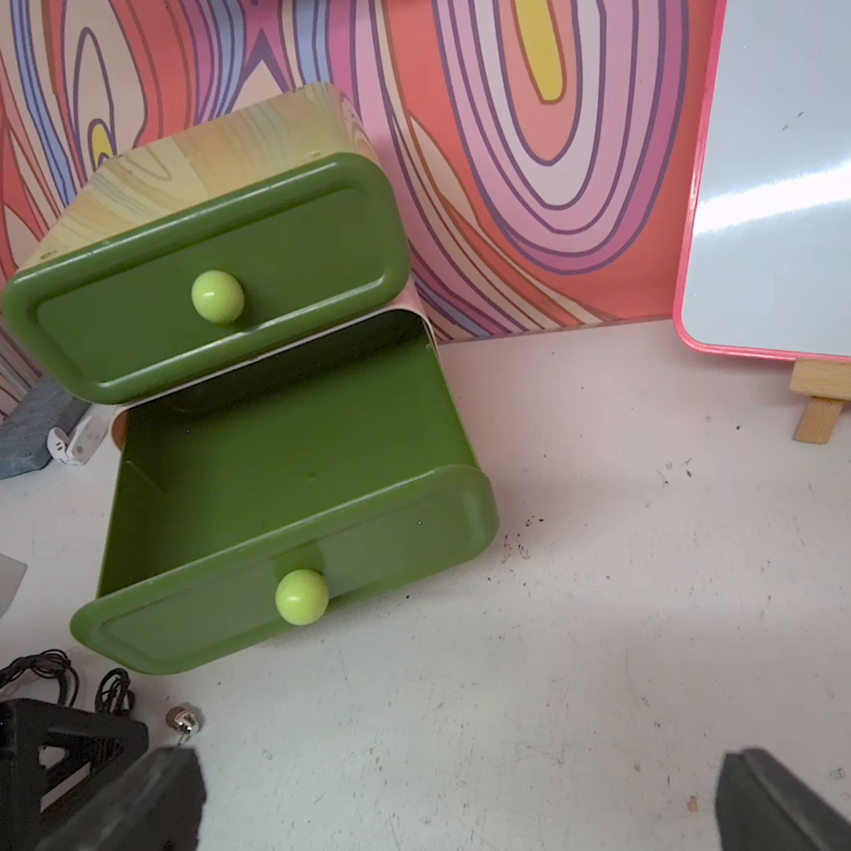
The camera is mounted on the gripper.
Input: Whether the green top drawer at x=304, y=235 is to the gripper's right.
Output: No.
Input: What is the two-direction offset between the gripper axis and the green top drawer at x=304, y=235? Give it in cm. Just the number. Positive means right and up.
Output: -8.8, 6.5
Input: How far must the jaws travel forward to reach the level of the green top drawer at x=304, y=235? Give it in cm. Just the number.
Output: 24.2
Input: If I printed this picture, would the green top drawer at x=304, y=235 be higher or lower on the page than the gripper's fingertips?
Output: Higher.
